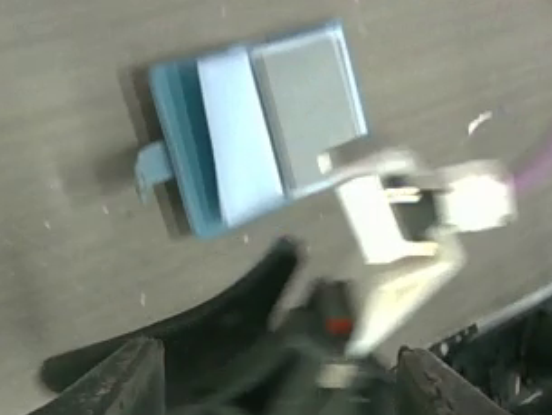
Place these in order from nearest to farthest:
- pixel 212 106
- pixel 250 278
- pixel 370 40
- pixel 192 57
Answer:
1. pixel 250 278
2. pixel 212 106
3. pixel 192 57
4. pixel 370 40

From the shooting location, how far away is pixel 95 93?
1.490ft

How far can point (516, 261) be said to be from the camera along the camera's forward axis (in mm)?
647

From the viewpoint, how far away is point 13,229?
42.9cm

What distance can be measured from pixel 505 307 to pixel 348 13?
27.3cm

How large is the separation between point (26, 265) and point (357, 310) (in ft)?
0.754

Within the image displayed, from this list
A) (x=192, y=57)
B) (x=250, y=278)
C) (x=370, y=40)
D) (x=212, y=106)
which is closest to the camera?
(x=250, y=278)

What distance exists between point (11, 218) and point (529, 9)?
44.9 centimetres

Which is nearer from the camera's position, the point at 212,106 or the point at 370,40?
the point at 212,106

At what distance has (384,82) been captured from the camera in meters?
0.569

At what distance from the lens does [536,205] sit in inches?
25.94

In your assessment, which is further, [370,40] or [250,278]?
[370,40]

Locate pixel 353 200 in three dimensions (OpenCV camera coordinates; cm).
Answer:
(2.6, -0.2, 26.4)

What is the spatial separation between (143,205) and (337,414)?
240 mm

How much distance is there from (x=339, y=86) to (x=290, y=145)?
0.171ft

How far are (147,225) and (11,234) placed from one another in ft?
0.261

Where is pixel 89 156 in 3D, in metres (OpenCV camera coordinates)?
(-0.106, -0.028, 0.452)

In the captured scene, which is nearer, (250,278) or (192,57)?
(250,278)

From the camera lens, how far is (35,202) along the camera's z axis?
0.436 meters

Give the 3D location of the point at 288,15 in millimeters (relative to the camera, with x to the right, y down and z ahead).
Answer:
(9, -126, 525)

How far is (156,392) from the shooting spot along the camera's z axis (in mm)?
135

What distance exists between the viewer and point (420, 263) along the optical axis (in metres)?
0.270

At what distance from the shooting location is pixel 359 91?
20.95 inches
